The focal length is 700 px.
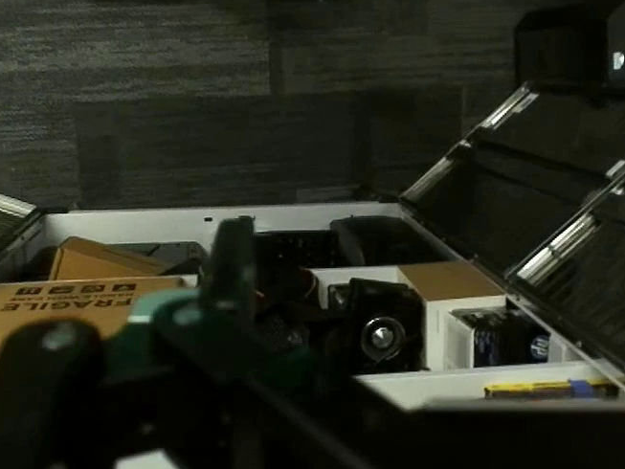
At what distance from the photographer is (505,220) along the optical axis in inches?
48.60

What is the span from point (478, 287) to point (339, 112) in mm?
846

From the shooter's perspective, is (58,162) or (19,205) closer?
(19,205)

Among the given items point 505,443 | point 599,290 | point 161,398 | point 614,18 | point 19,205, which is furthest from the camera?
point 19,205

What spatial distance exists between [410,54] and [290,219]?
21.93 inches

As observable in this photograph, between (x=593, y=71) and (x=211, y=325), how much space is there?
1.52m

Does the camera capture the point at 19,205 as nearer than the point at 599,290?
No

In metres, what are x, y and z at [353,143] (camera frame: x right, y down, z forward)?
(0.109, -0.244, 1.858)

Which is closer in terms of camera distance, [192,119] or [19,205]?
[19,205]

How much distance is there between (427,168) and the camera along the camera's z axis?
1.90m

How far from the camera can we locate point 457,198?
1.47 meters

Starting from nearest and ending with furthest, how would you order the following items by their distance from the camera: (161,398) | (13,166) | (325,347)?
(161,398) → (325,347) → (13,166)

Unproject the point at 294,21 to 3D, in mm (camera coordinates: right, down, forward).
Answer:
(-46, -543, 1772)

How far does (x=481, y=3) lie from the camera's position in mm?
1811

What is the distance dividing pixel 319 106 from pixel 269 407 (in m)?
1.77

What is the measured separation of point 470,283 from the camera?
44.86 inches

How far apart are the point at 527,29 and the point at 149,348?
180.0 centimetres

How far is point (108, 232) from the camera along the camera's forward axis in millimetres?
1644

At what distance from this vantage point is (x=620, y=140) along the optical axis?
45.98 inches

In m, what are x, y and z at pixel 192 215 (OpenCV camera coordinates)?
(-0.283, -0.045, 1.660)

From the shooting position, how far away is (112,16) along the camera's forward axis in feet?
5.66

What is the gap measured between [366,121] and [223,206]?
1.442 feet

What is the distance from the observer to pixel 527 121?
60.22 inches
